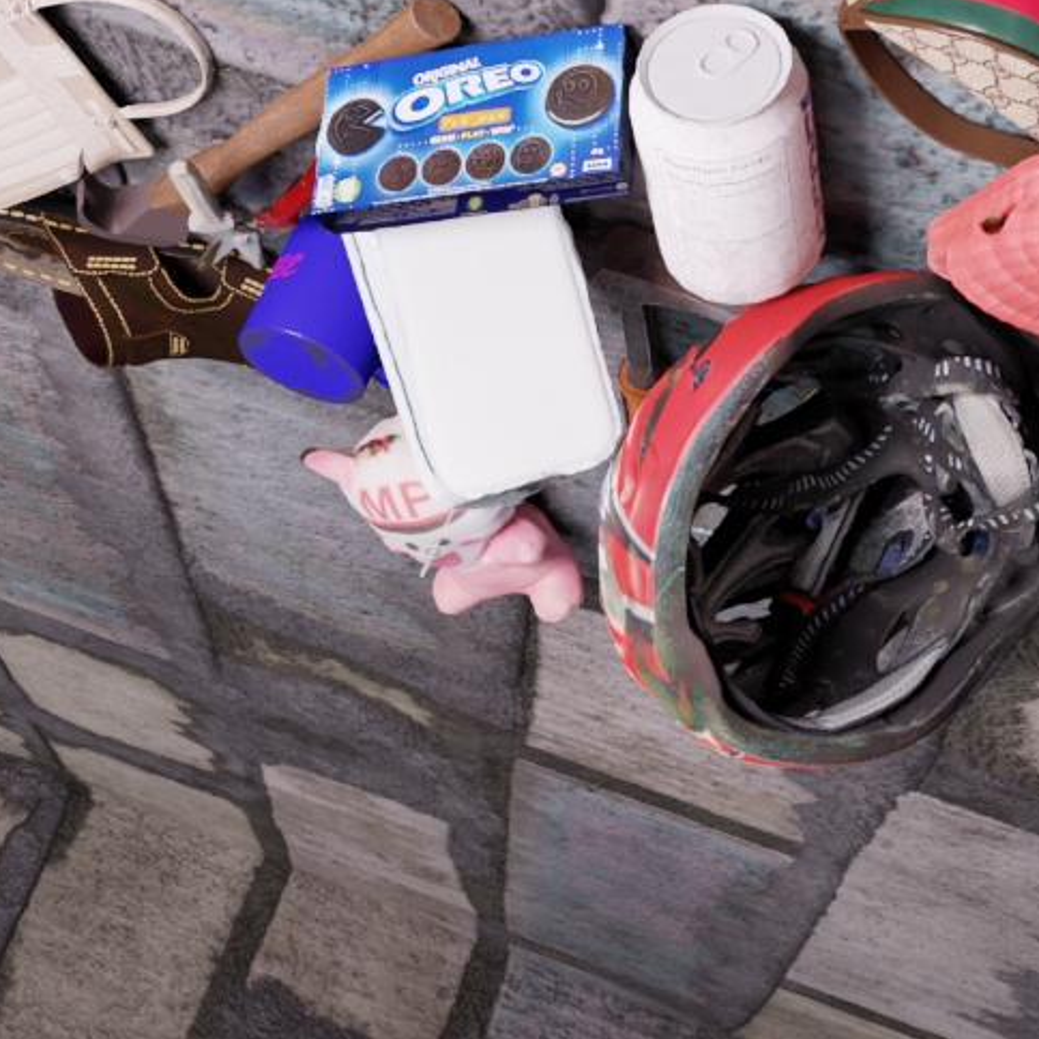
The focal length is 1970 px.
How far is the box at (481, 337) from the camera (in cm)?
95.8
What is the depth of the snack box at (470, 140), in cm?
90.7
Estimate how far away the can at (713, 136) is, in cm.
88.8
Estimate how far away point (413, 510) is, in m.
1.313
